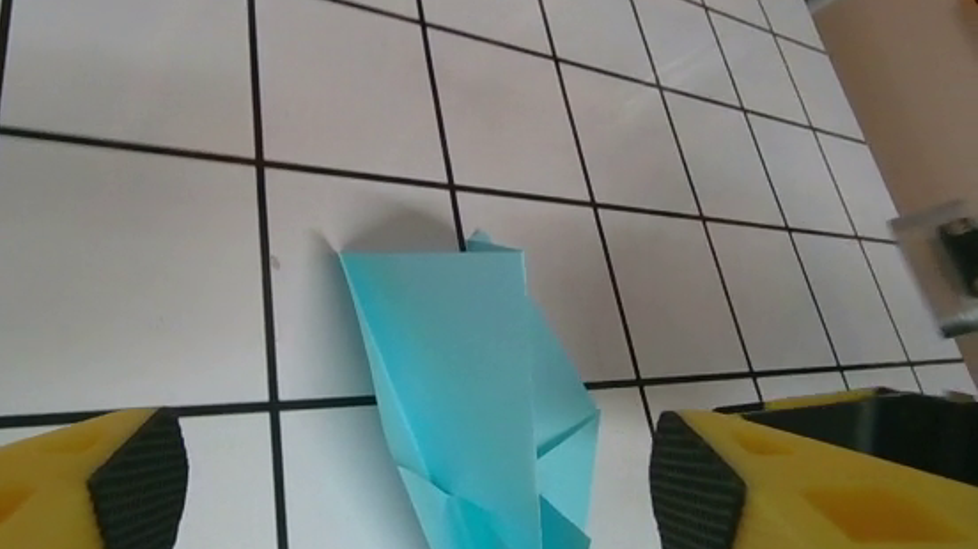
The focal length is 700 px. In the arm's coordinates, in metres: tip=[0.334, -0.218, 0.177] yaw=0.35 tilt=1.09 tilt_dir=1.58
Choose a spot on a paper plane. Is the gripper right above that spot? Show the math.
Paper plane: pixel (465, 413)
Spot straight below the gripper: (125, 526)
Gap right in the picture: about 0.121 m
Gap up in the picture: about 0.045 m
Picture right, in the arm's axes = (cos(yaw), sin(yaw)) = (cos(0.35), sin(0.35)) = (0.939, 0.343)
Picture up, in the arm's axes = (-sin(yaw), cos(yaw)) = (-0.343, 0.939)
Move = gap right * picture right + gap up * picture up = 0.121 * (0.939, 0.343) + 0.045 * (-0.343, 0.939) = (0.098, 0.084) m
Target = tip + move = (0.334, -0.218) + (0.098, 0.084) = (0.432, -0.134) m
Distance to move = sqrt(0.098^2 + 0.084^2) = 0.129 m
Lined up (within 0.02 m)? 0.129 >= 0.02, so no
